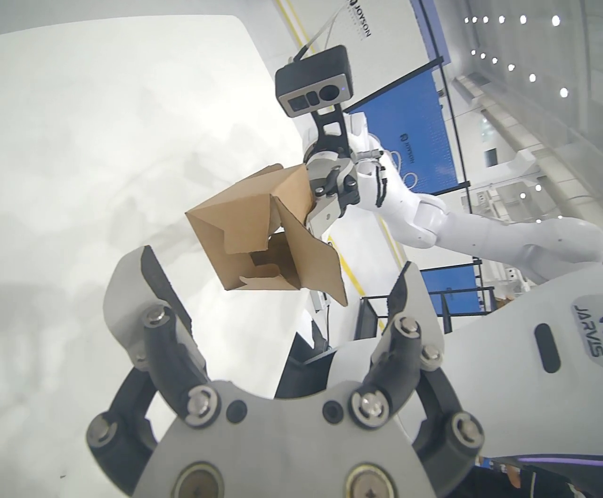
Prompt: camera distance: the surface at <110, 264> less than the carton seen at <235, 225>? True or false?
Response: false

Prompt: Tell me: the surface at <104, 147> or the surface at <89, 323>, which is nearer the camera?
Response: the surface at <89, 323>

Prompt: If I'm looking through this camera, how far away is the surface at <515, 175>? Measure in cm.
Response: 431.1cm

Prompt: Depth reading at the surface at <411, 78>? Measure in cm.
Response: 218.7cm

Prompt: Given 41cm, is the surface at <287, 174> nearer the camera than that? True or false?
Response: true

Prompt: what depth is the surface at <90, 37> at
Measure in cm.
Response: 24.6cm

